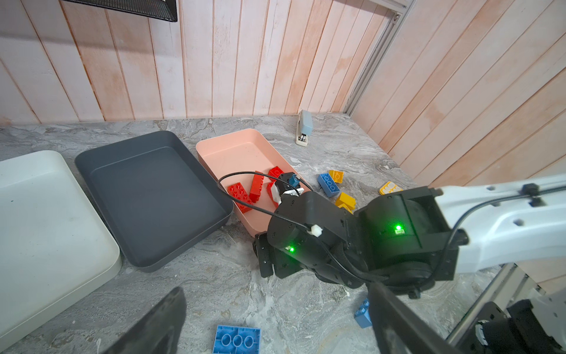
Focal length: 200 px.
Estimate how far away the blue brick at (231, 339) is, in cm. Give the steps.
True size ≈ 6.4 cm
Edge pixels: (214, 339), (260, 339)
Size in the image = 260 - 214 = 46 px
Distance = focal length * true size / size in the image = 200 * 6.4 / 46 = 27.8 cm
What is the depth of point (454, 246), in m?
0.16
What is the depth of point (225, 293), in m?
0.33
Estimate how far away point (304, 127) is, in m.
0.61
